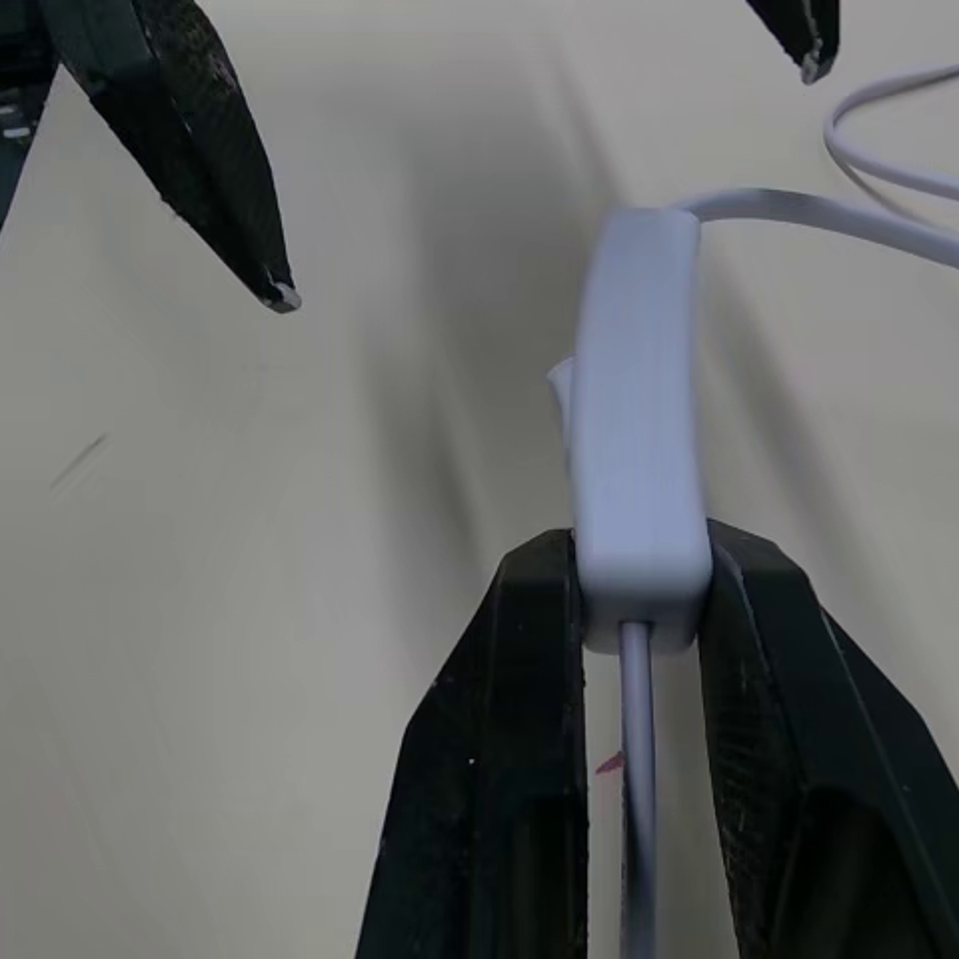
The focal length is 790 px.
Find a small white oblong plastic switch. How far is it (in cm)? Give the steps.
Position in the image: (644, 554)
Edge pixels: (568, 433), (694, 429)
Apparent span = sqrt((694 - 568)^2 + (433 - 429)^2) = 126 px
Actual span: about 1.4 cm
Distance from the camera = focal length * actual span / apparent span = 790 * 1.4 / 126 = 8.8 cm
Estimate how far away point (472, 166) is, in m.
0.257
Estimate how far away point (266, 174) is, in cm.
11.0
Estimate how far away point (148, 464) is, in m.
0.193
